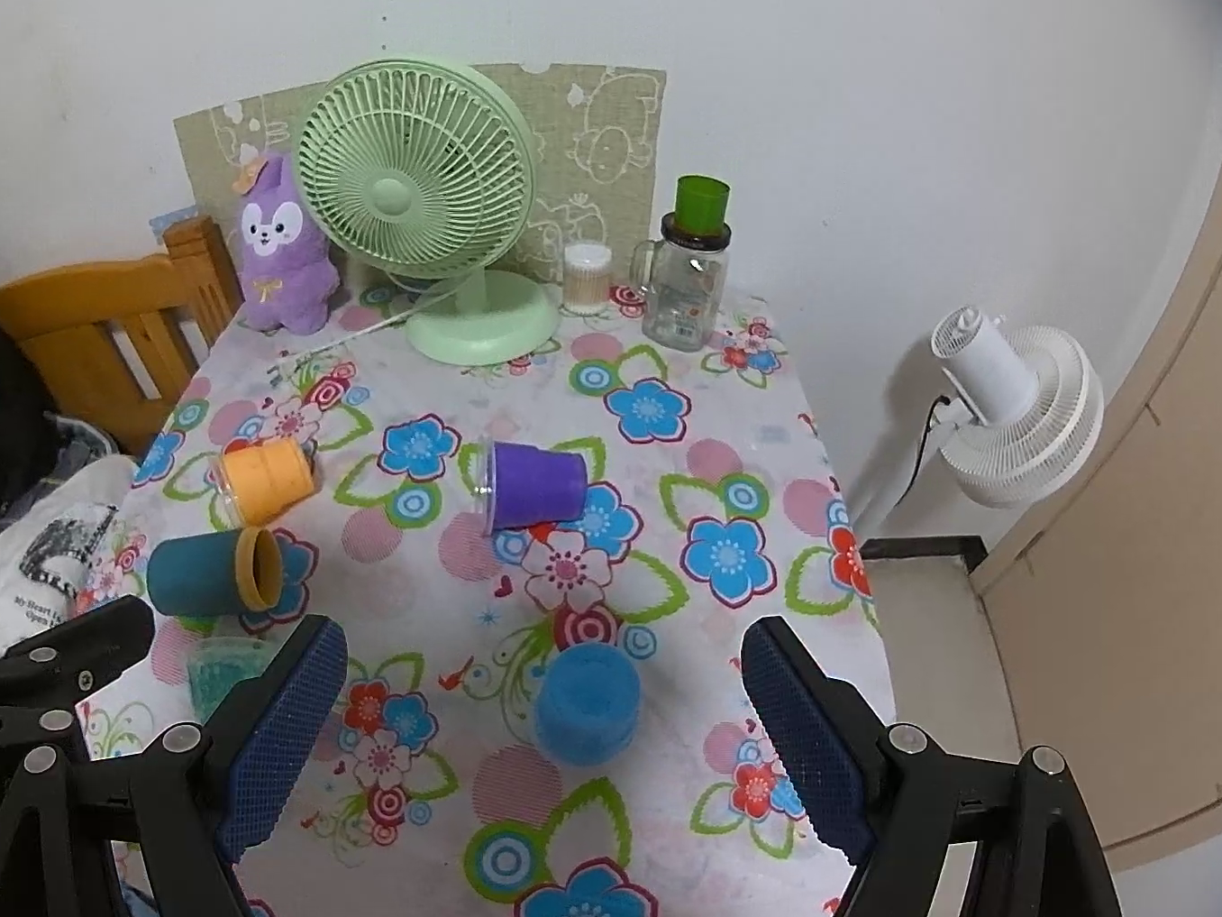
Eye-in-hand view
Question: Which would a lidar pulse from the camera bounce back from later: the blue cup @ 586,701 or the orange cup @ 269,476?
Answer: The orange cup.

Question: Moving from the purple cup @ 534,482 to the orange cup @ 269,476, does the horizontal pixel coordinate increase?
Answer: No.

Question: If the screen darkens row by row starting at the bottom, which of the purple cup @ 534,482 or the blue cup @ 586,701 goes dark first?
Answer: The blue cup.

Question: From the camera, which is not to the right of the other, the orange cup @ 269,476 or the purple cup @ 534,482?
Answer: The orange cup.

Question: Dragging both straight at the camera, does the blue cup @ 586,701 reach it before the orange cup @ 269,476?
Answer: Yes.

